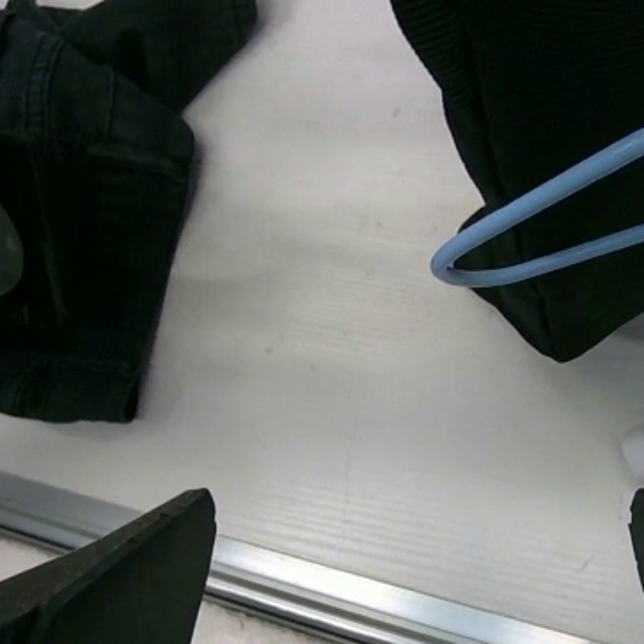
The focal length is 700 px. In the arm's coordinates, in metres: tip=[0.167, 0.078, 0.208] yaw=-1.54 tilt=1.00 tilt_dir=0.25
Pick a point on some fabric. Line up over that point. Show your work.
Fabric: pixel (70, 100)
Where the gripper would land: (560, 491)
Offset right in the image: about -0.265 m
Offset up in the image: about 0.227 m
Image right, in the arm's axes = (cos(yaw), sin(yaw)) = (cos(-1.54), sin(-1.54)) = (0.031, -1.000)
Image up, in the arm's axes = (-sin(yaw), cos(yaw)) = (1.000, 0.031)
Move = offset right * image right + offset up * image up = -0.265 * (0.031, -1.000) + 0.227 * (1.000, 0.031) = (0.219, 0.272) m
Goal = tip + move = (0.167, 0.078) + (0.219, 0.272) = (0.386, 0.350) m
Distance to move = sqrt(0.219^2 + 0.272^2) = 0.349 m
Lined up before the move (within 0.02 m)? 0.349 >= 0.02, so no
